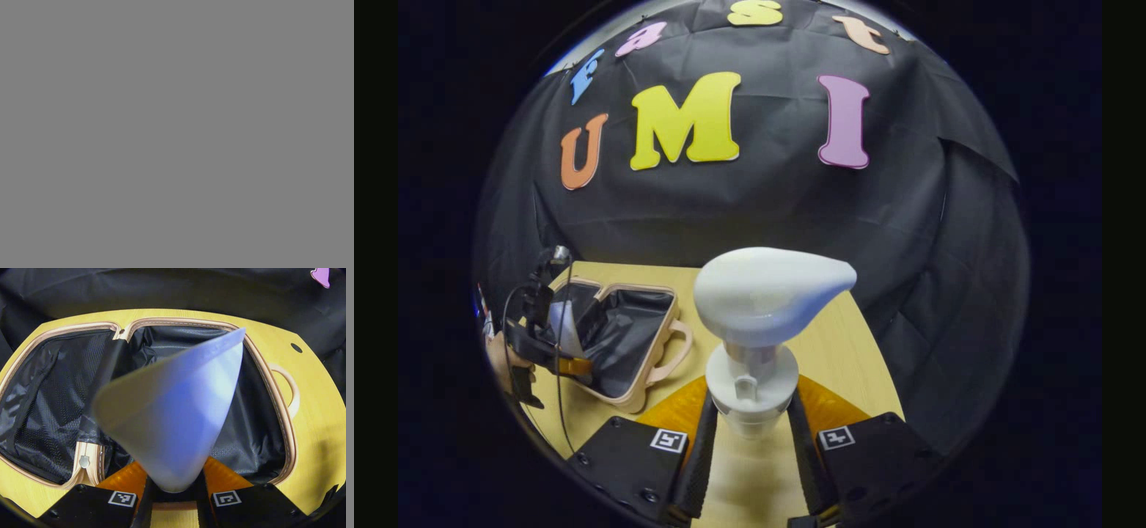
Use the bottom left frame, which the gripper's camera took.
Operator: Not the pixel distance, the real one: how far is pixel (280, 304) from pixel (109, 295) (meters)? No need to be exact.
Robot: 0.57 m
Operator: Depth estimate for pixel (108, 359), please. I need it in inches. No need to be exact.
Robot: 7 in
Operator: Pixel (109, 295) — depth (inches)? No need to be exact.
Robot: 13 in
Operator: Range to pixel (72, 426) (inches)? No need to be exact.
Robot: 7 in
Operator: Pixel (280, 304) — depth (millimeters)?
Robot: 307 mm
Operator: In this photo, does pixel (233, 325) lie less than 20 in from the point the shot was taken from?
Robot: yes
